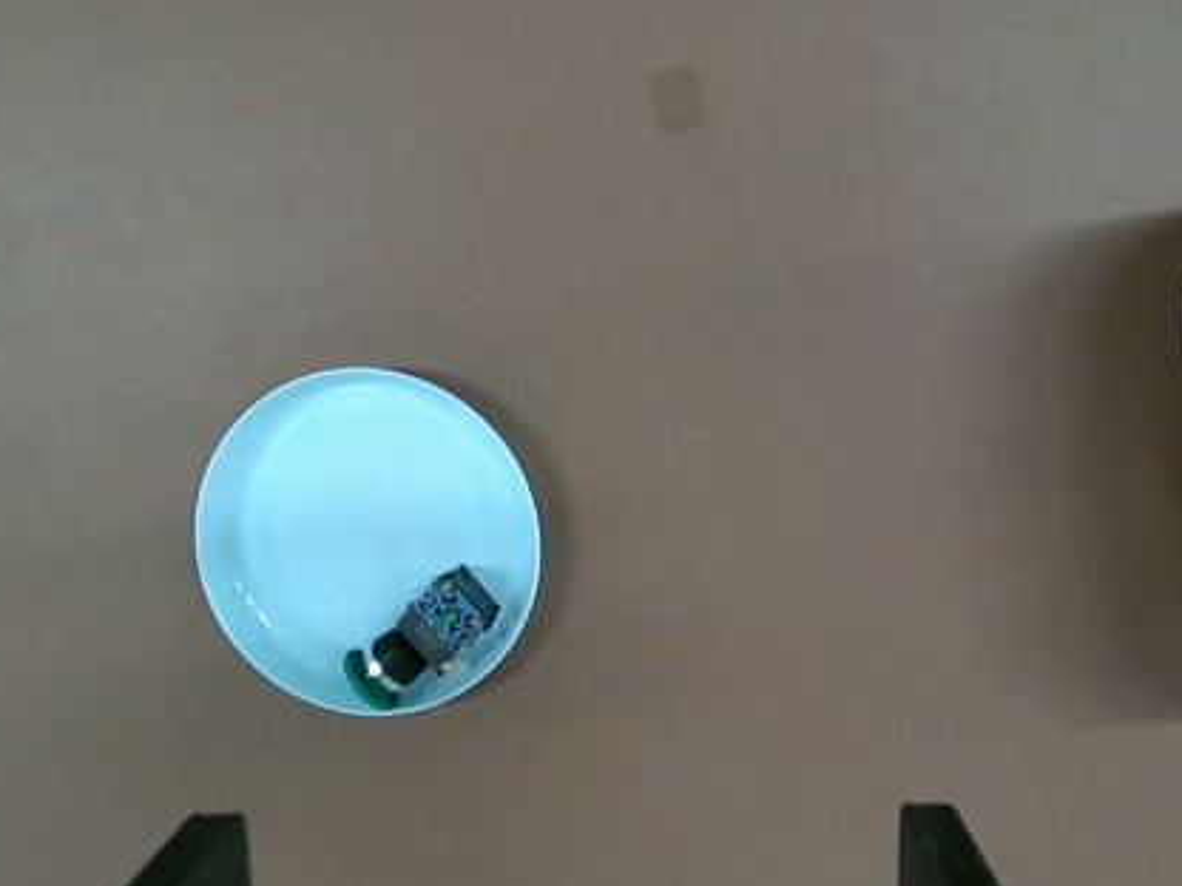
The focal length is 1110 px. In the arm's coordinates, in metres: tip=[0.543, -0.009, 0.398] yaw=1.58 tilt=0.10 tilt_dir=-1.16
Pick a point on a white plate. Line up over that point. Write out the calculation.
White plate: at (362, 478)
Going straight down, the gripper lands at: (707, 430)
Gap right in the picture ~ -0.184 m
Gap up in the picture ~ -0.024 m
Picture right, in the arm's axes = (cos(yaw), sin(yaw)) = (cos(1.58), sin(1.58)) = (-0.009, 1.000)
Picture up, in the arm's axes = (-sin(yaw), cos(yaw)) = (-1.000, -0.009)
Move = gap right * picture right + gap up * picture up = -0.184 * (-0.009, 1.000) + (-0.024) * (-1.000, -0.009) = (0.026, -0.184) m
Goal = tip + move = (0.543, -0.009) + (0.026, -0.184) = (0.569, -0.193) m
Distance to move = sqrt(0.026**2 + (-0.184)**2) = 0.186 m
Lined up before the move (within 0.02 m)? 0.186 >= 0.02, so no
